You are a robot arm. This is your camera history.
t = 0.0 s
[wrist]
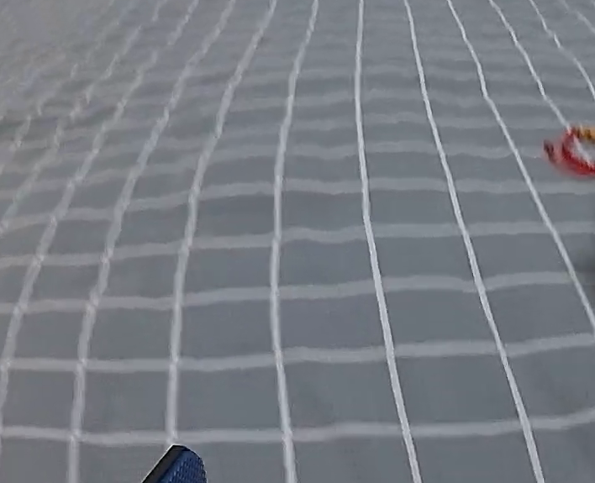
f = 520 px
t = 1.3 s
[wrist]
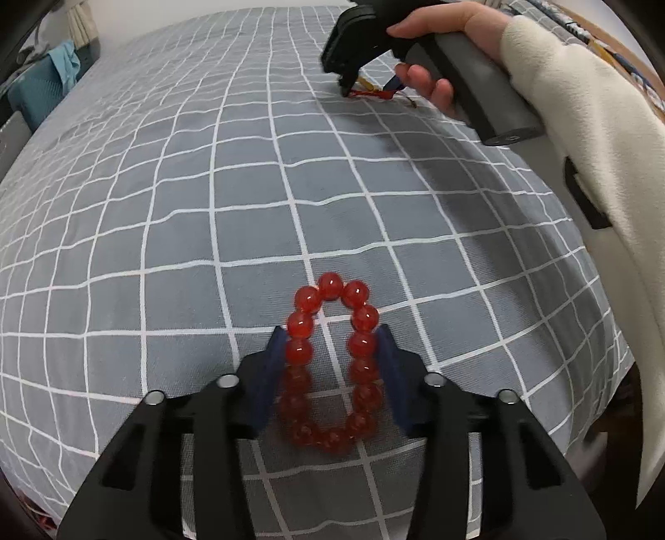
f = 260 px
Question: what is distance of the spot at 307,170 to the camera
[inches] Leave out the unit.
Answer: 6.4

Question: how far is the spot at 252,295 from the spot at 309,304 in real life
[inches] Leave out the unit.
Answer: 1.1

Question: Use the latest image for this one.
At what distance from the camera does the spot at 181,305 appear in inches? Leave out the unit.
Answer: 4.5

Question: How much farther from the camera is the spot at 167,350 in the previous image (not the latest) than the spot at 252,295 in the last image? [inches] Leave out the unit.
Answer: 4.3

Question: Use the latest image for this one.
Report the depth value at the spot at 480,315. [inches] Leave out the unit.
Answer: 5.1

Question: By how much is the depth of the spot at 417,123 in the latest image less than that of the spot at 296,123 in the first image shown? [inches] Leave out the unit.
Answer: 5.3

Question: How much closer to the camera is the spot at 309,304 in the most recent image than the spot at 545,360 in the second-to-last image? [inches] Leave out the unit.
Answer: 3.1

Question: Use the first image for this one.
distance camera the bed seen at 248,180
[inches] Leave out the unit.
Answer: 12.0

